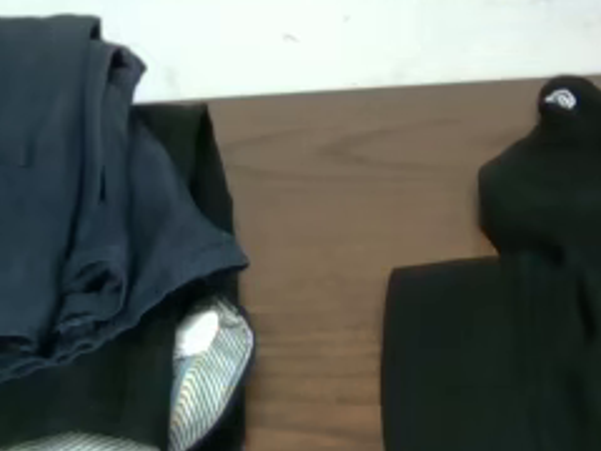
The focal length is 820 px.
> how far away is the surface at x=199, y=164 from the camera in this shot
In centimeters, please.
It's roughly 41.5 cm from the lens.
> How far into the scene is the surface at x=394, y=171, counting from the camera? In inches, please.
That's 19.7 in.
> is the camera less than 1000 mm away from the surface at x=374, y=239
Yes.
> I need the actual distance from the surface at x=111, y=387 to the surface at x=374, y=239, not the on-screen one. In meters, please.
It comes to 0.206 m.
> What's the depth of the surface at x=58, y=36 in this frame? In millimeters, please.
It's about 381 mm away.
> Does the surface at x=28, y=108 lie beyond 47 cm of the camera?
No.
